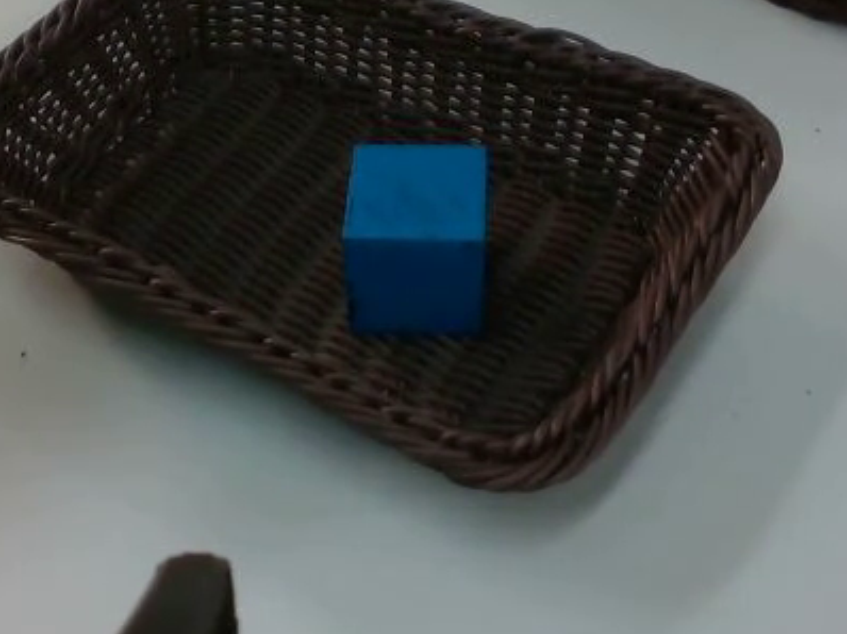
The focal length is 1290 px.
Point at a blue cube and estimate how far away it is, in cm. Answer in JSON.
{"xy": [416, 237], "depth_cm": 44.3}
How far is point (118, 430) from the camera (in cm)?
47.7
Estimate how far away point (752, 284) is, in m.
0.499
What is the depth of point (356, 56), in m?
0.556
